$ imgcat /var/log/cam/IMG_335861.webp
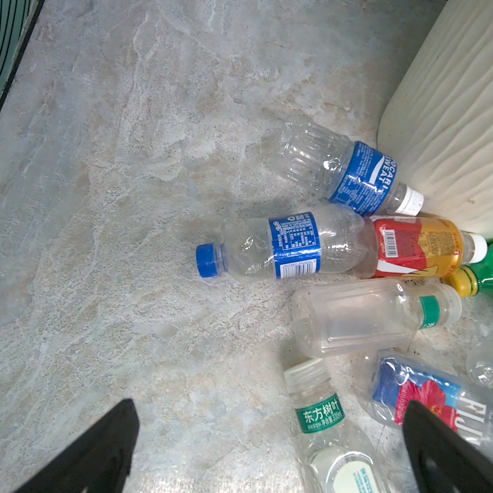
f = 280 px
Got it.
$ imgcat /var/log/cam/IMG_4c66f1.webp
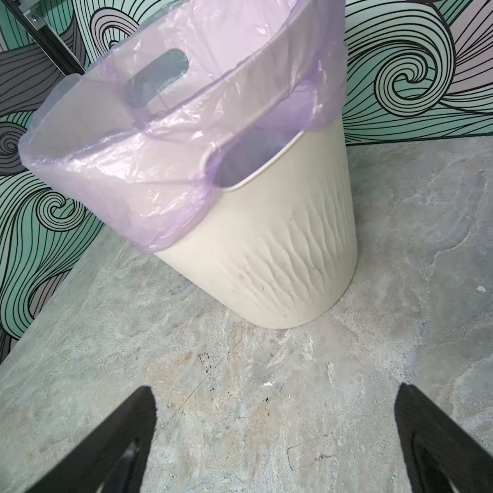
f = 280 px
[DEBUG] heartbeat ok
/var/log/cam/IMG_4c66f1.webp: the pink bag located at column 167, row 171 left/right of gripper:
left
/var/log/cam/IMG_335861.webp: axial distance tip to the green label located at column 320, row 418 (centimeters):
9
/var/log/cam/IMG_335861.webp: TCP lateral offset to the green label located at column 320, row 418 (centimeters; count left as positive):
-4
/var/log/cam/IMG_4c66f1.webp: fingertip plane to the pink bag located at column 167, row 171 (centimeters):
9
